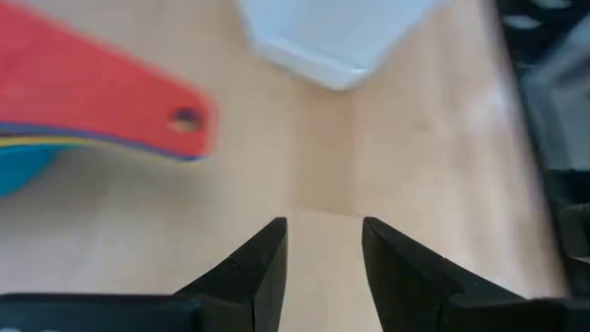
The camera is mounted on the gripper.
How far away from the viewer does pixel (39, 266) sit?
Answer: 5.4 in
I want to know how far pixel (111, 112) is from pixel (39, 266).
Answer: 3.3 in
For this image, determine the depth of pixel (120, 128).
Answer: 4.4 in
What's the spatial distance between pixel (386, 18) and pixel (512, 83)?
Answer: 9.8 in
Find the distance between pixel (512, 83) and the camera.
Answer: 13.8 in
